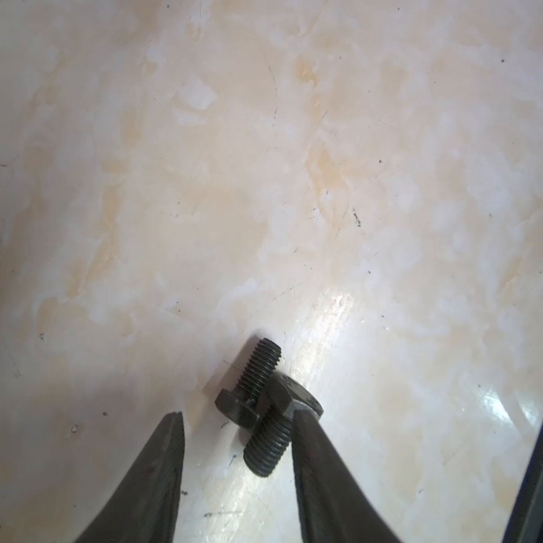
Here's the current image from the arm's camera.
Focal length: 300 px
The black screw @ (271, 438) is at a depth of 5 inches.
